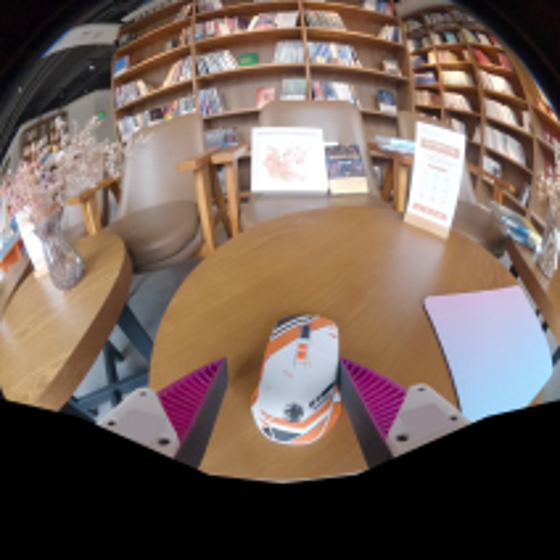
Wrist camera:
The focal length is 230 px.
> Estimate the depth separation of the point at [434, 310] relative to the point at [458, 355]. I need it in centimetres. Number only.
5.2
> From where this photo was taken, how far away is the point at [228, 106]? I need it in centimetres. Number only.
151.4
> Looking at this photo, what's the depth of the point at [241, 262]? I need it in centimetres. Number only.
33.5
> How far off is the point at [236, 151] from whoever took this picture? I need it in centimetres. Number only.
64.0
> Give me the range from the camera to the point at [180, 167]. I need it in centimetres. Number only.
56.8
